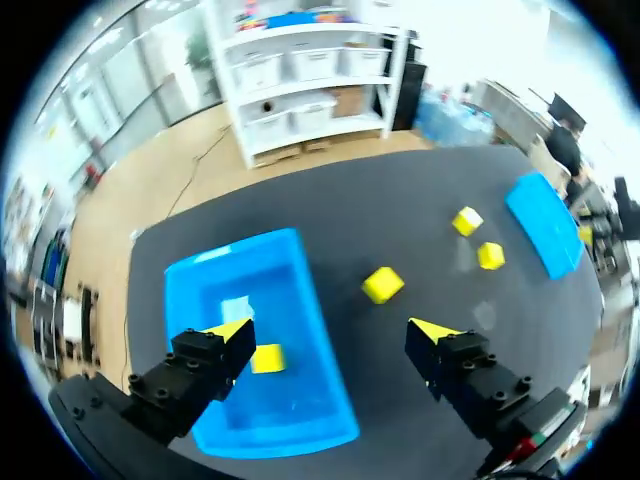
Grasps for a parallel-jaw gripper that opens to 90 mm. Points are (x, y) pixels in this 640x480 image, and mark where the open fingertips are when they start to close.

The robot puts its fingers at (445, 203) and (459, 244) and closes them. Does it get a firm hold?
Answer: No

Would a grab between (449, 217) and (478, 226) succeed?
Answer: Yes

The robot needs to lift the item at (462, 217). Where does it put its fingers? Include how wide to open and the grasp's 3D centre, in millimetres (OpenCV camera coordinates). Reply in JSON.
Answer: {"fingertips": [[458, 205], [471, 245]], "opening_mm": 81, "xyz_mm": [229, -35, 305]}

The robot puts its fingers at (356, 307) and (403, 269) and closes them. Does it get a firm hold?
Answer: Yes

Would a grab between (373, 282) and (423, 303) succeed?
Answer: No

